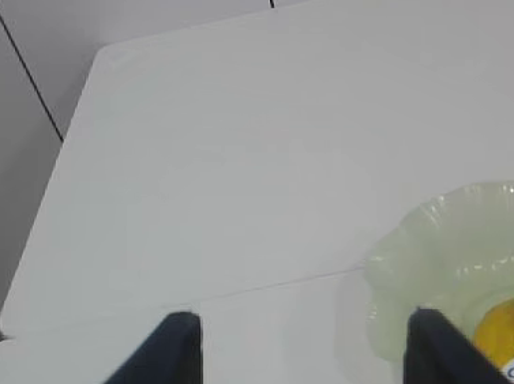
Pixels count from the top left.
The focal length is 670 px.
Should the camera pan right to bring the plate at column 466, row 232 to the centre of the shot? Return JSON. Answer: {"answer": "yes"}
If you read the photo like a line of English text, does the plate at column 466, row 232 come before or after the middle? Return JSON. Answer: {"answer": "after"}
